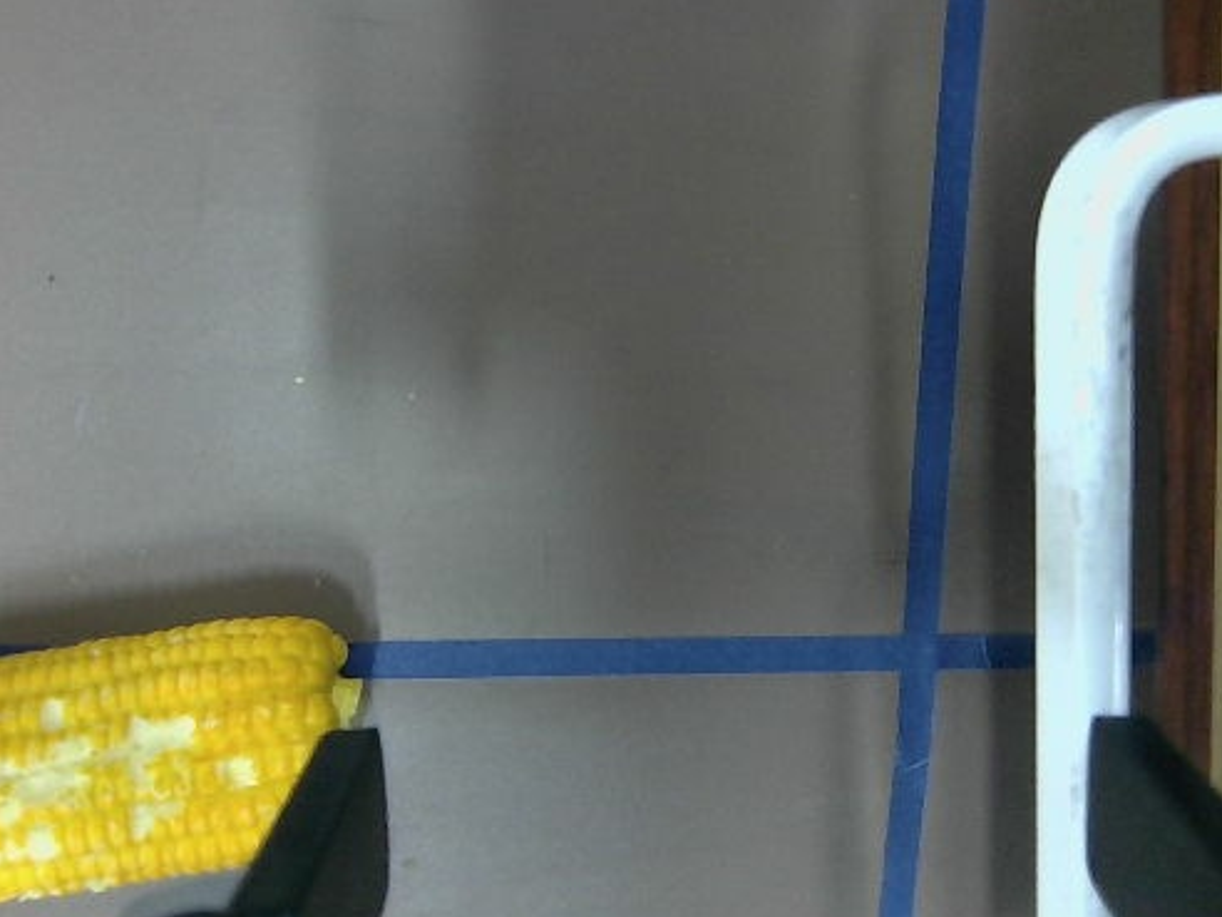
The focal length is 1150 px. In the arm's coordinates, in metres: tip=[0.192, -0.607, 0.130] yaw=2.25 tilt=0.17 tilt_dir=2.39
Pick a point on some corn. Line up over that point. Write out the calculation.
Corn: at (125, 759)
Spot straight below the gripper: (605, 518)
Offset right in the picture ≈ -0.105 m
Offset up in the picture ≈ -0.032 m
Picture right, in the arm's axes = (cos(yaw), sin(yaw)) = (cos(2.25), sin(2.25)) = (-0.628, 0.778)
Picture up, in the arm's axes = (-sin(yaw), cos(yaw)) = (-0.778, -0.628)
Move = offset right * picture right + offset up * picture up = -0.105 * (-0.628, 0.778) + (-0.032) * (-0.778, -0.628) = (0.091, -0.062) m
Target = tip + move = (0.192, -0.607) + (0.091, -0.062) = (0.283, -0.669) m
Distance to move = sqrt(0.091^2 + (-0.062)^2) = 0.110 m
Already lined up (within 0.02 m)? 0.110 >= 0.02, so no
